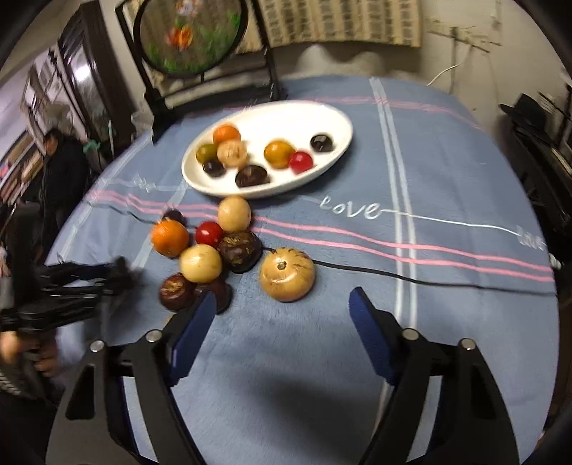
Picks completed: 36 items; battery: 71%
- Please give distance of the tan spotted fruit near x=287, y=274 from the surface at x=266, y=122. Report lengths in cm. No need to be exact. Leave out the unit.
= 31
- Estimate the extra distance from the camera to the surface at x=255, y=252 compared with the surface at x=248, y=352. Report lengths in cm. No need to be exact. Leave out the unit.
= 5
- I'd like to know which is nearer the camera: the surface at x=294, y=245 or the tan spotted fruit near x=287, y=274.
= tan spotted fruit near x=287, y=274
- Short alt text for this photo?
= Fruit on a cloth-covered table
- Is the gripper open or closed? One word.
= Open
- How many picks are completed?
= 36 items
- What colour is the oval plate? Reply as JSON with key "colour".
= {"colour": "white"}
